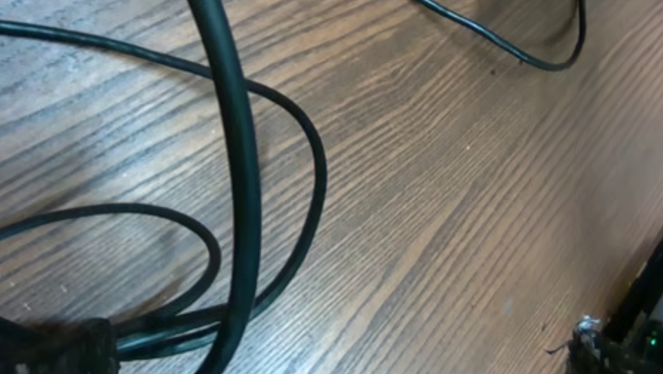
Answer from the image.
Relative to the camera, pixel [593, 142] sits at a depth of 372mm.
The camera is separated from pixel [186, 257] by 205mm.
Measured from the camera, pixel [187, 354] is 207mm away.
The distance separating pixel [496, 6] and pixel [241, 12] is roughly 180mm.
